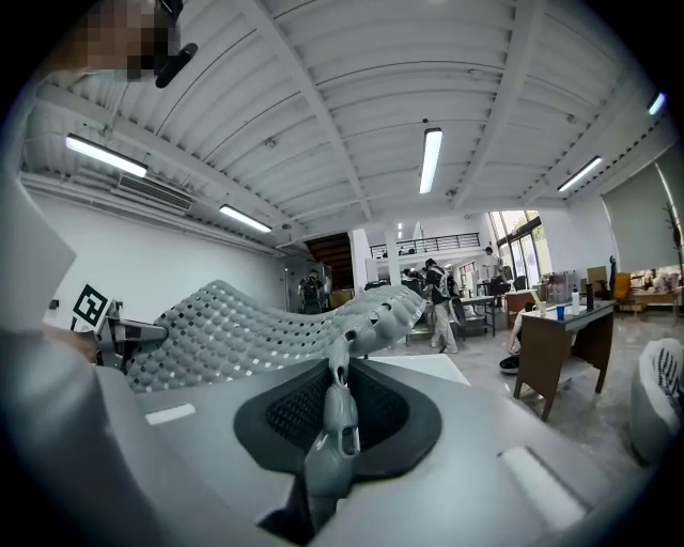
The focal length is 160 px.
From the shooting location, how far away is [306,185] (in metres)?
2.388

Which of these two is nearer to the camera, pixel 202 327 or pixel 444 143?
pixel 202 327

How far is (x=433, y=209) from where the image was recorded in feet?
10.076

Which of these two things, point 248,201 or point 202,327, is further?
point 248,201

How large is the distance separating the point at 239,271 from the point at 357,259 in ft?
9.695

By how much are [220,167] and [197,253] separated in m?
1.958

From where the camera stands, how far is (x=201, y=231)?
2456mm

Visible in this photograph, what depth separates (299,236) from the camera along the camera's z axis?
395.0 cm

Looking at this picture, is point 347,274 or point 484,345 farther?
point 347,274

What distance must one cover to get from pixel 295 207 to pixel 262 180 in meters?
0.951

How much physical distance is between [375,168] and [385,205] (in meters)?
1.150

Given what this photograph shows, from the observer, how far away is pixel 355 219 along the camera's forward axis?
3524 millimetres

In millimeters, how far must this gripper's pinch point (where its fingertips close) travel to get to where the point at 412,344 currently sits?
3217

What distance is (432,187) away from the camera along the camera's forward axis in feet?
8.380

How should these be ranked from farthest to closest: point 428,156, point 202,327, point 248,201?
point 248,201 > point 428,156 > point 202,327

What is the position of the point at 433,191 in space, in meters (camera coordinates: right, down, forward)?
(1.750, -1.630, 2.682)

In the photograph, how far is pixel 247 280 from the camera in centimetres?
383.2

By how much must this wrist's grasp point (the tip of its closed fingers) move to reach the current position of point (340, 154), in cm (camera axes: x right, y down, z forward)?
(-2.1, -149.6, 154.6)

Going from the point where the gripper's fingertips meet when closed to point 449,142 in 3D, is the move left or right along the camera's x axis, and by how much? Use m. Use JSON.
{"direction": "right", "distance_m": 1.395}

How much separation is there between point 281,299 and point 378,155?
4625mm

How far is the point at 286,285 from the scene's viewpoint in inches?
200.61

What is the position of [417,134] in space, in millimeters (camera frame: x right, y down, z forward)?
(898, -1712, 1473)

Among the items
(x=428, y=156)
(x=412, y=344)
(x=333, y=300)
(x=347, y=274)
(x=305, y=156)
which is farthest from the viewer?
(x=347, y=274)

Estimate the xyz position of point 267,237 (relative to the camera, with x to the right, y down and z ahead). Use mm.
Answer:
(-1995, -1019, 4017)

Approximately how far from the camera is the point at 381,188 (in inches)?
103.46

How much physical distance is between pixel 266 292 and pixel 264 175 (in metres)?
3.254

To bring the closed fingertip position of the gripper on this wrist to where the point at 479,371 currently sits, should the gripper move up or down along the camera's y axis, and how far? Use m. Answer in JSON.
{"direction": "down", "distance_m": 1.109}
